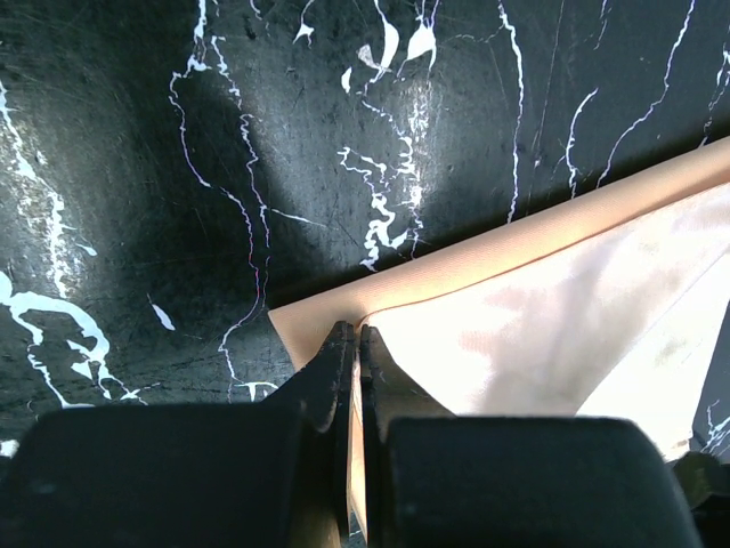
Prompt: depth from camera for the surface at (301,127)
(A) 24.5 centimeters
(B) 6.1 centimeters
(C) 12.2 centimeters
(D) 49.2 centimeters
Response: (C) 12.2 centimeters

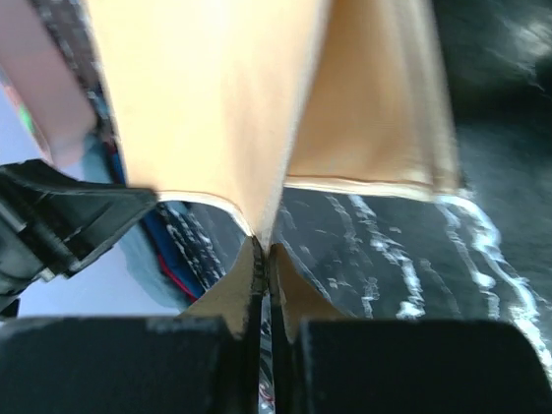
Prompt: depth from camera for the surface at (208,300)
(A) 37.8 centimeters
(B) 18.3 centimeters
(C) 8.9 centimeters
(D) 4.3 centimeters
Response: (C) 8.9 centimeters

